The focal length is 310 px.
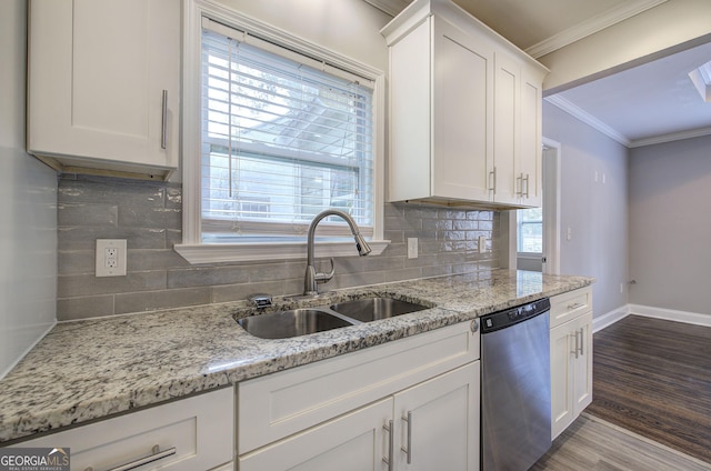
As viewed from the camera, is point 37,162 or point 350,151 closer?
point 37,162

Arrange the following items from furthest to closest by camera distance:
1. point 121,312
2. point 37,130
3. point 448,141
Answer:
1. point 448,141
2. point 121,312
3. point 37,130

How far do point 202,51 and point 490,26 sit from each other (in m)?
1.78

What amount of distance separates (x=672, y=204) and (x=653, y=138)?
96 cm

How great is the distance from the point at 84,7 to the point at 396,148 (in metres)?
1.33

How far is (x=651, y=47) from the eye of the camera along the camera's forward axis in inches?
68.2

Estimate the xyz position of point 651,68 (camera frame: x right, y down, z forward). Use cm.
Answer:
(241, -136, 252)

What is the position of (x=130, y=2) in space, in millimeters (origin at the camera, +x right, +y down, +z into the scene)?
(-634, -656, 872)

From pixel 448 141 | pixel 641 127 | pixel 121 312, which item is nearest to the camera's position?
pixel 121 312

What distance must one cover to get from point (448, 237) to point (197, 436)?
179 cm

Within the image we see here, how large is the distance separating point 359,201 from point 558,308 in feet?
4.01

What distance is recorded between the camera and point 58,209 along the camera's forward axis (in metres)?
0.98

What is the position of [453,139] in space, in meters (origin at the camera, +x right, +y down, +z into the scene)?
(0.52, -0.51, 1.63)

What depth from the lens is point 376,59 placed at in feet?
5.76

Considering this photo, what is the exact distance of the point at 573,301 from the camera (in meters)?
1.80

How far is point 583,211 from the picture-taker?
11.7 ft

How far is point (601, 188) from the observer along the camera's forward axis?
3900 mm

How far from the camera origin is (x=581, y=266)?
11.6 feet

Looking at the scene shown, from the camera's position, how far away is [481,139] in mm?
1764

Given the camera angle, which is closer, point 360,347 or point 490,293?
point 360,347

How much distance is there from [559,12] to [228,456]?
2640 mm

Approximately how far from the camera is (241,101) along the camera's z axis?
1.34 meters

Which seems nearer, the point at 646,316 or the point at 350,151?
the point at 350,151
